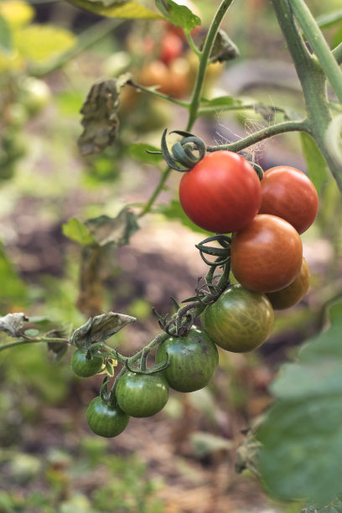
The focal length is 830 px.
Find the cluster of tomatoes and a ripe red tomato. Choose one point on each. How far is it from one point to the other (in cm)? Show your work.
Cluster of tomatoes: pixel (237, 304), depth ≈ 31.6 cm
Ripe red tomato: pixel (220, 192), depth ≈ 30.2 cm
Difference in the image plane ≈ 4.2 cm
Depth difference = 31.6 − 30.2 = 1.4 cm
Distance = √(difference in the image plane² + depth difference²) = √(4.2² + 1.4²) = 4.4 cm
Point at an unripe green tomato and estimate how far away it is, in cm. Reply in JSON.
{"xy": [239, 319], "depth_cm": 31.3}
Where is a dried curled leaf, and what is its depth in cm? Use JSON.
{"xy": [101, 115], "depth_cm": 41.0}
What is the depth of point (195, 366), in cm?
31.4
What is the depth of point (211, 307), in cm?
32.4
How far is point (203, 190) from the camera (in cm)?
30.4
